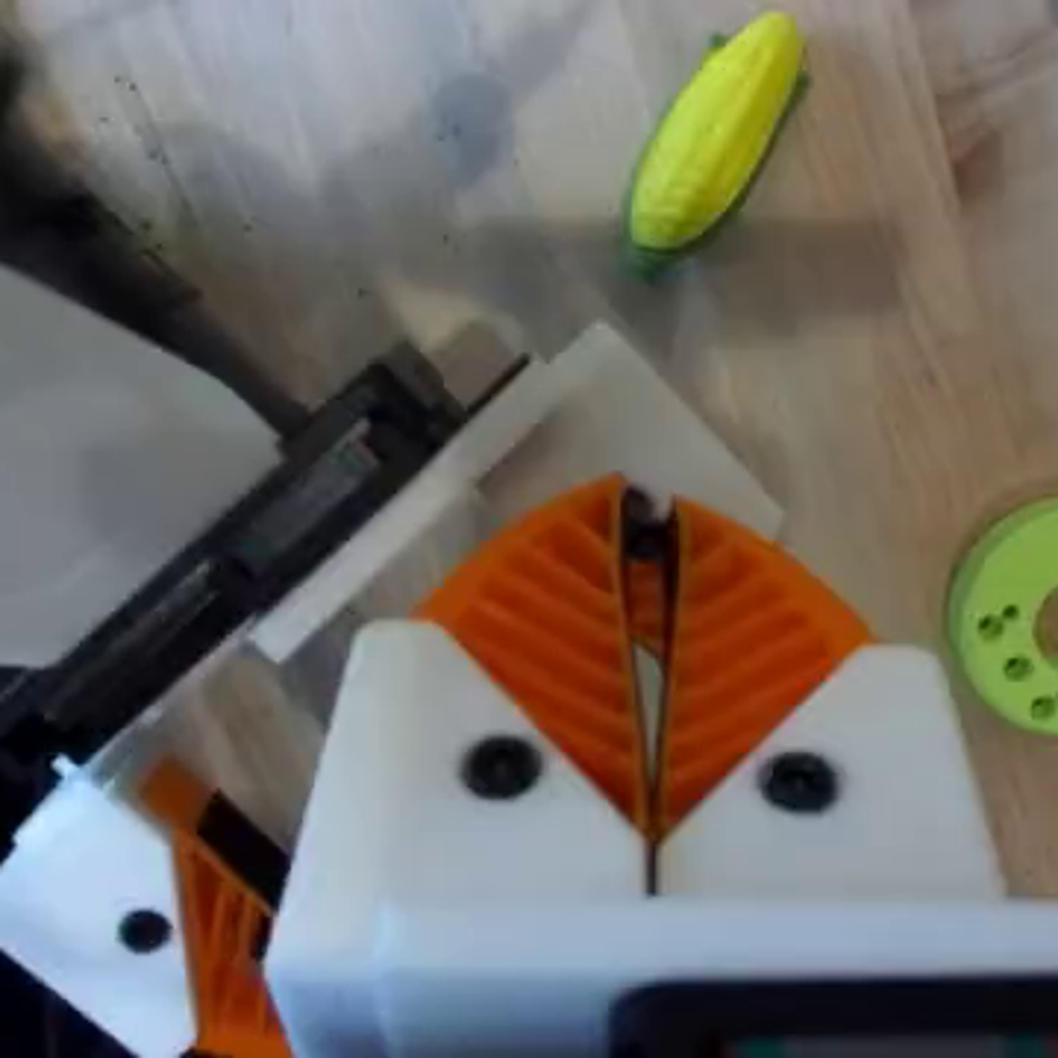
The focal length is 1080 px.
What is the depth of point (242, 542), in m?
0.187
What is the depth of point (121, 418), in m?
0.152
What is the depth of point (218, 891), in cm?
22.1
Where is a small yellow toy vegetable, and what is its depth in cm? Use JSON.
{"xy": [718, 133], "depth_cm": 33.5}
